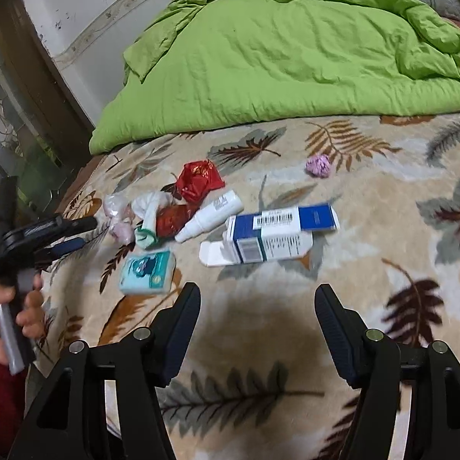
the red wrapper seen at <200, 178> how wide
A rough figure will do.
=> Looks like 2 inches.
How far is the red wrapper seen at <200, 178> from where the picture was taken? A rough figure will do.
=> 13 inches from the camera.
